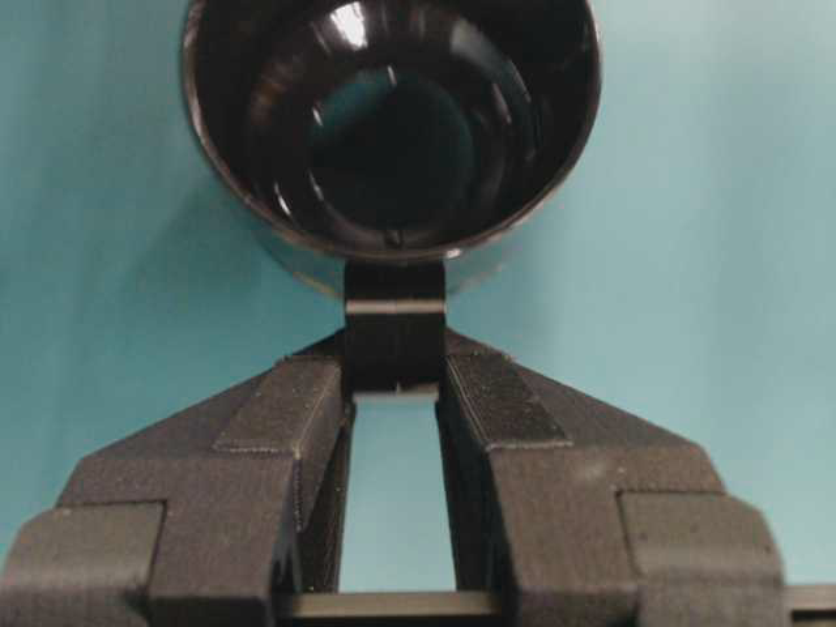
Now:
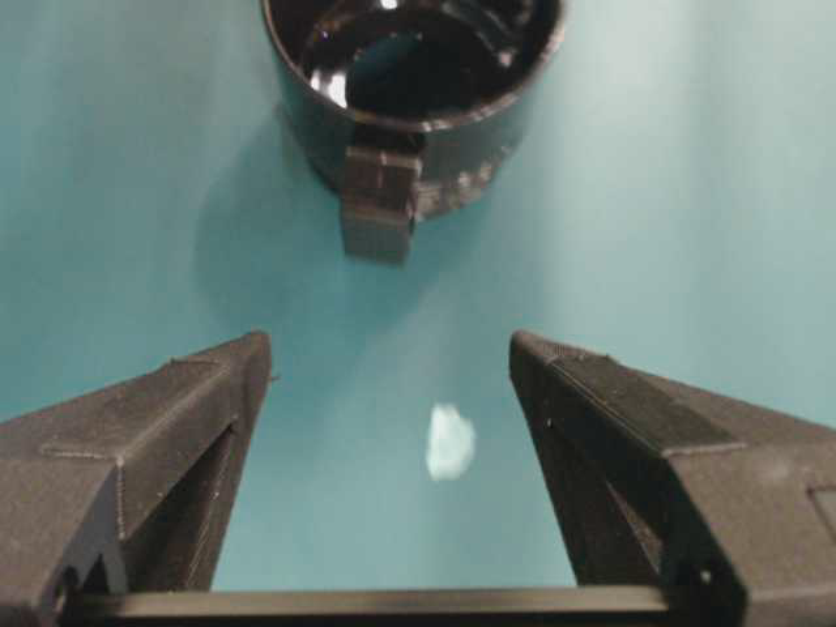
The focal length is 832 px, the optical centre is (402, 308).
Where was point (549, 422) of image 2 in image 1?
on the gripper
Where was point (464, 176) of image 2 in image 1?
moved
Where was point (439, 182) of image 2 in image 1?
moved
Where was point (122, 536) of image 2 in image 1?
on the gripper
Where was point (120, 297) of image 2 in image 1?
out of view
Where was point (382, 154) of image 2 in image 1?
moved
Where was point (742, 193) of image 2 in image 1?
out of view
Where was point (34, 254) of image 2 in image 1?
out of view
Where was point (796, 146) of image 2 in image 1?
out of view
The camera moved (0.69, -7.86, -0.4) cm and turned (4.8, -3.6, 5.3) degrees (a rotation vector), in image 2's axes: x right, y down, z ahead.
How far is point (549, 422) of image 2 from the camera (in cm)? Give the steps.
In image 1: it moves with the camera, so can't triangulate
Depth ~ 14.0 cm
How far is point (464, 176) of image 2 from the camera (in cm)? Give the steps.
In image 1: it moved, so can't triangulate
Depth ~ 21.6 cm
